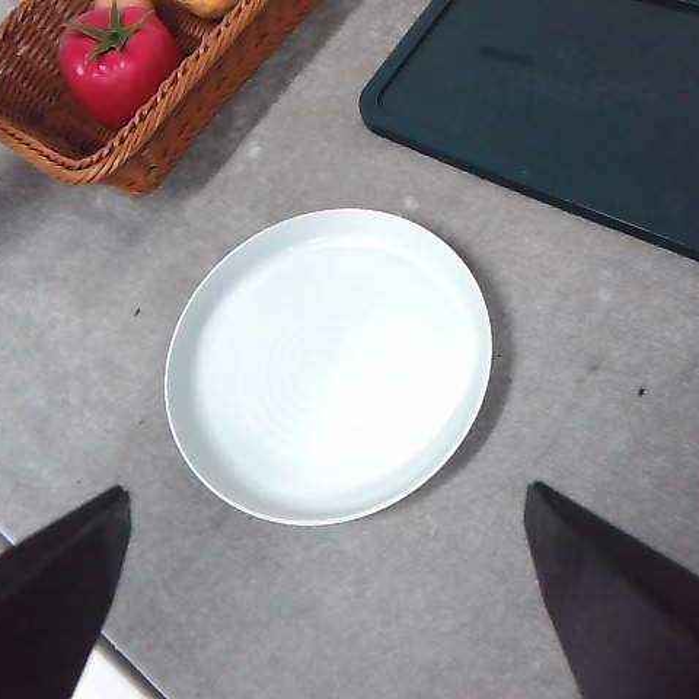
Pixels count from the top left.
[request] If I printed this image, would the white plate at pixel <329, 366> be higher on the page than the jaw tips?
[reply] Yes.
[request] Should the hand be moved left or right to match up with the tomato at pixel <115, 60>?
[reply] Left, that's it.
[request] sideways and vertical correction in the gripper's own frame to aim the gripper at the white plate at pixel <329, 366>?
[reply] You'd move 0.1 cm to the right and 7.2 cm down.
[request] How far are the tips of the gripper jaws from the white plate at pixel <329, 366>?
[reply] Close to 24.9 cm.
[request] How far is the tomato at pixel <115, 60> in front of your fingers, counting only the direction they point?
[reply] Approx. 38.4 cm.
